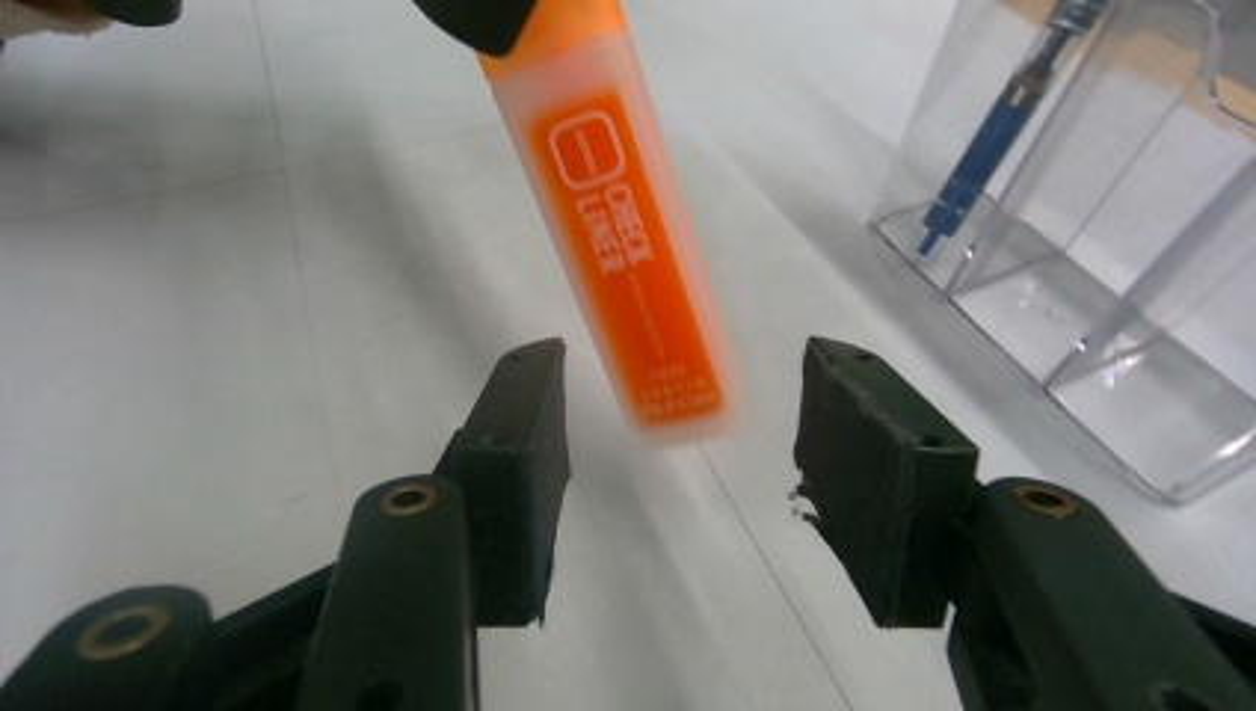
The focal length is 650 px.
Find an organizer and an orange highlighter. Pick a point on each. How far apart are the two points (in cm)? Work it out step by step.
Organizer: pixel (1091, 265), depth ~ 21.1 cm
Orange highlighter: pixel (570, 81), depth ~ 10.9 cm
Offset in the image plane ~ 16.4 cm
Depth offset = 21.1 - 10.9 = 10.2 cm
Straight-line distance = sqrt(offset in the image plane**2 + depth offset**2) = sqrt(16.4**2 + 10.2**2) = 19.3 cm
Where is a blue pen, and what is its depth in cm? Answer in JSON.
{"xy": [1035, 75], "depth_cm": 16.4}
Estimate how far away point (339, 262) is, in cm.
21.5
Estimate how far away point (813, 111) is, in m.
0.286
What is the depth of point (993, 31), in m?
0.168
